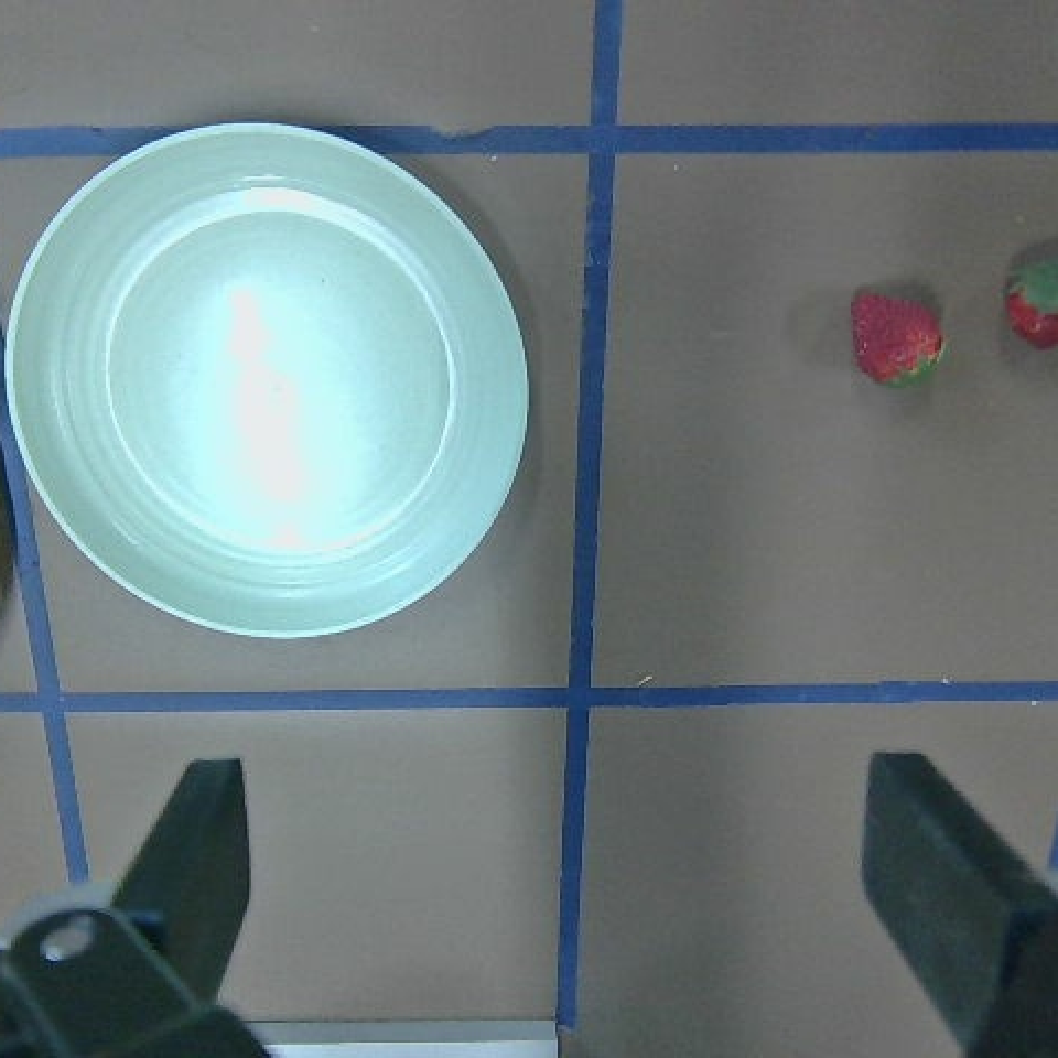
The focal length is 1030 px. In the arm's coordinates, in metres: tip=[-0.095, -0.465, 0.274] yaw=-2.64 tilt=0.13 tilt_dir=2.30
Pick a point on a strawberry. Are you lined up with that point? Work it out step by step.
Strawberry: pixel (895, 331)
Going straight down, the gripper lands at: (503, 408)
Gap right in the image ~ 0.148 m
Gap up in the image ~ 0.028 m
Image right, in the arm's axes = (cos(yaw), sin(yaw)) = (cos(-2.64), sin(-2.64)) = (-0.877, -0.481)
Image up, in the arm's axes = (-sin(yaw), cos(yaw)) = (0.481, -0.877)
Move = gap right * image right + gap up * image up = 0.148 * (-0.877, -0.481) + 0.028 * (0.481, -0.877) = (-0.116, -0.096) m
New position = tip + move = (-0.095, -0.465) + (-0.116, -0.096) = (-0.211, -0.561) m
Distance to move = sqrt((-0.116)**2 + (-0.096)**2) = 0.151 m
Lined up (within 0.02 m)? 0.151 >= 0.02, so no
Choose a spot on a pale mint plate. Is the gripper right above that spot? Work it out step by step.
Pale mint plate: pixel (270, 364)
Going straight down, the gripper lands at: (503, 408)
Gap right in the image ~ -0.091 m
Gap up in the image ~ 0.018 m
Image right, in the arm's axes = (cos(yaw), sin(yaw)) = (cos(-2.64), sin(-2.64)) = (-0.877, -0.481)
Image up, in the arm's axes = (-sin(yaw), cos(yaw)) = (0.481, -0.877)
Move = gap right * image right + gap up * image up = -0.091 * (-0.877, -0.481) + 0.018 * (0.481, -0.877) = (0.088, 0.028) m
New position = tip + move = (-0.095, -0.465) + (0.088, 0.028) = (-0.007, -0.437) m
Distance to move = sqrt(0.088**2 + 0.028**2) = 0.092 m
Lined up (within 0.02 m)? 0.092 >= 0.02, so no
